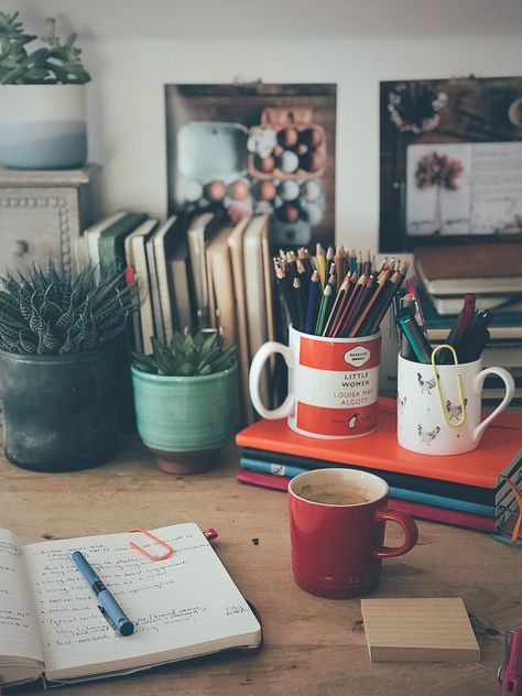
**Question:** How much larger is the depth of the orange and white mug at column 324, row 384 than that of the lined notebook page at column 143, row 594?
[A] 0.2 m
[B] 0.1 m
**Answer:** A

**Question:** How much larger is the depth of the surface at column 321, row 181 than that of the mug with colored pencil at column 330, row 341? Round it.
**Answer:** 0.2 m

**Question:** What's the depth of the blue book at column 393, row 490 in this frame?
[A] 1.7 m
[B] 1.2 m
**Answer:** B

